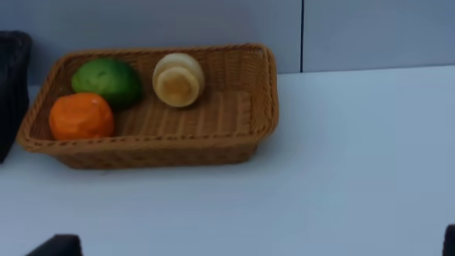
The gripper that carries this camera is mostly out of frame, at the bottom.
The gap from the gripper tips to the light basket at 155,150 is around 41.1 centimetres.
